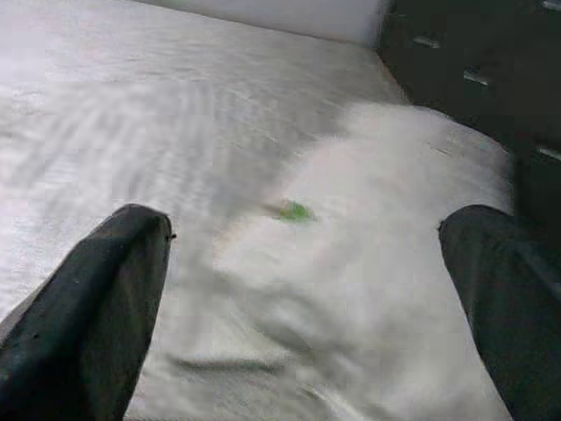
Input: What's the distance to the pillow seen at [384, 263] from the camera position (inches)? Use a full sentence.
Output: Measured from the camera, the pillow seen at [384, 263] is 17.4 in away.
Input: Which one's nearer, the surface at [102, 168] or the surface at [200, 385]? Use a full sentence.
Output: Measured from the camera, the closer of the surface at [102, 168] and the surface at [200, 385] is the surface at [200, 385].
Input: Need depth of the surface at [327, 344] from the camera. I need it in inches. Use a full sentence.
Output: As far as I can tell, the surface at [327, 344] is 17.1 in from the camera.
